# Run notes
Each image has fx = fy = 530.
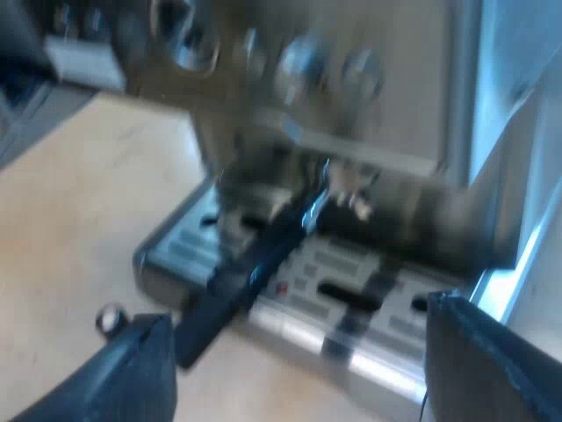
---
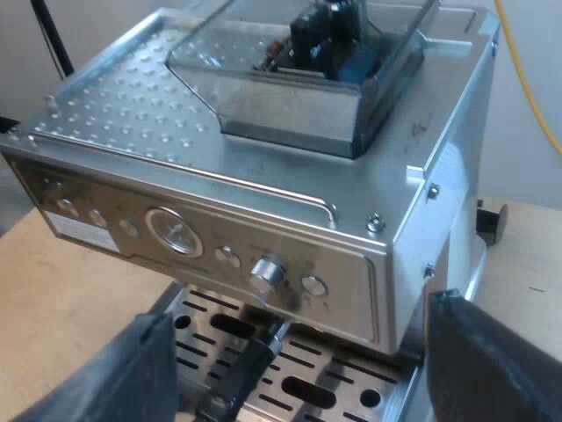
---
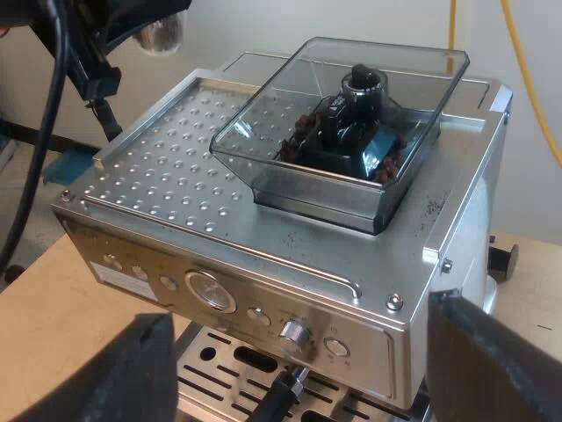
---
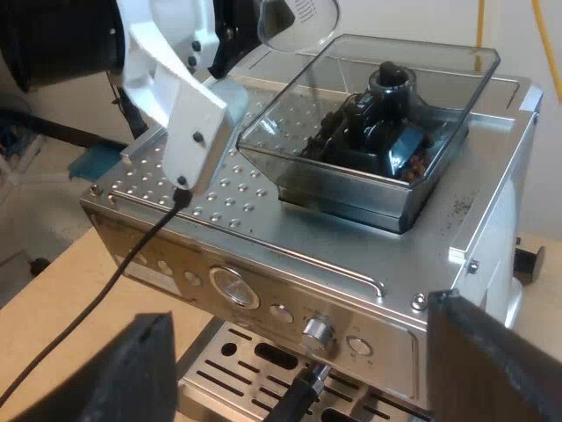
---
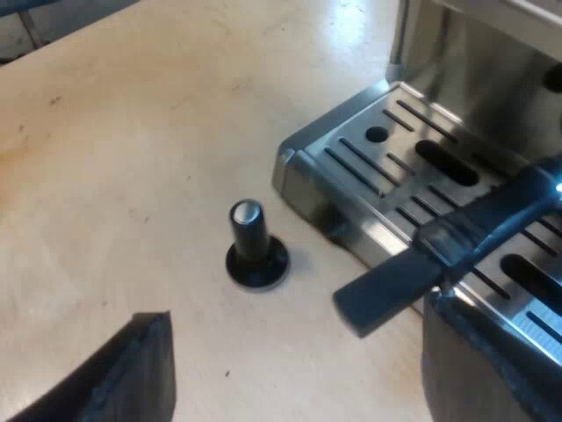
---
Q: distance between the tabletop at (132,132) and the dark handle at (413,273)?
38.4 cm.
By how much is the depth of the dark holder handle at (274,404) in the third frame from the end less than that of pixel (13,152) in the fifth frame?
7.1 cm.
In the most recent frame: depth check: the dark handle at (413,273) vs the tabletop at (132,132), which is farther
The tabletop.
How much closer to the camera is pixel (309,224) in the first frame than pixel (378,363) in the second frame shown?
17.0 cm.
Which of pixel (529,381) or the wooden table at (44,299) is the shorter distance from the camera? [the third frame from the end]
Pixel (529,381).
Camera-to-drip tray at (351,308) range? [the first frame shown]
42.4 cm.
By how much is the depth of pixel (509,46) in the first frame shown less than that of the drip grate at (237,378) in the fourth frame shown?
38.1 cm.
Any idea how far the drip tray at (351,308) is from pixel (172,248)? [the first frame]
18.4 cm.
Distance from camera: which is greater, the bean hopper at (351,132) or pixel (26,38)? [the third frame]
Pixel (26,38).
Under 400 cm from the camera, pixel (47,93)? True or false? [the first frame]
True.
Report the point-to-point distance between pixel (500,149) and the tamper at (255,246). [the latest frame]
20.0 cm.
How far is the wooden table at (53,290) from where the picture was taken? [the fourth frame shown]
84.1 cm.
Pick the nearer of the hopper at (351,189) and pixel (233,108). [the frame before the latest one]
Pixel (233,108).
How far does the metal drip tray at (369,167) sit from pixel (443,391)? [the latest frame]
31.2 cm.
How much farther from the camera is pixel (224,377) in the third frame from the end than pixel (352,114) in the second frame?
31.9 cm.
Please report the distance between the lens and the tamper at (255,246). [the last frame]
39.1 cm.
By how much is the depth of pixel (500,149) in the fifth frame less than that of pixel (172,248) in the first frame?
9.6 cm.
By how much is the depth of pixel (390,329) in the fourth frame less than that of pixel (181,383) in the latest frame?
5.4 cm.
